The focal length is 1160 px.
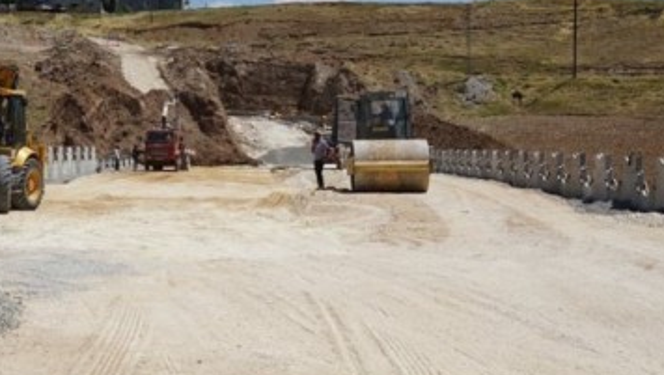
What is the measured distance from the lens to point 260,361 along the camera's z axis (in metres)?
9.46

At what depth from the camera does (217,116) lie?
227 feet

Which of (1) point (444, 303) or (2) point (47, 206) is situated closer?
(1) point (444, 303)

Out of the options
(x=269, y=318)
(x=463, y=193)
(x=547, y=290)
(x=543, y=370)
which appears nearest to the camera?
(x=543, y=370)

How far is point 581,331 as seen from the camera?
11.3m

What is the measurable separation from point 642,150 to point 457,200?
19.8 m

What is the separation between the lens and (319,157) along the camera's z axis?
3525 centimetres

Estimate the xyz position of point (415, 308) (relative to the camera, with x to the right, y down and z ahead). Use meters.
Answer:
(0.86, 1.26, 12.34)

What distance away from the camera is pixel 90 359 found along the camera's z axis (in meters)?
9.34

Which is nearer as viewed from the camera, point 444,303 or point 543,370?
point 543,370

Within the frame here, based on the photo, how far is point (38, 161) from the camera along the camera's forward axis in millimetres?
25836

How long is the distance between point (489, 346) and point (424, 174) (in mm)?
21262

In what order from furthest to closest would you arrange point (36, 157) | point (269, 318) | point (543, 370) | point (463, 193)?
point (463, 193), point (36, 157), point (269, 318), point (543, 370)

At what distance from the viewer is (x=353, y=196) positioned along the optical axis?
30.6m

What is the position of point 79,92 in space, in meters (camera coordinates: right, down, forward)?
(-12.40, -4.66, 56.10)

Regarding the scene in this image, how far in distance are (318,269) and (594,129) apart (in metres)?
43.7

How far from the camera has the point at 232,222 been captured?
22.7 metres

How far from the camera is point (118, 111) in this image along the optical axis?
59178 mm

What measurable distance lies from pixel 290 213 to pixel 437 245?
23.0 ft

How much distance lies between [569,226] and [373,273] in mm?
7673

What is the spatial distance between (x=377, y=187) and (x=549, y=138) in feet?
86.8

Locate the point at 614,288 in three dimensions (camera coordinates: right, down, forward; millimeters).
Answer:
(3297, 1172, 14036)
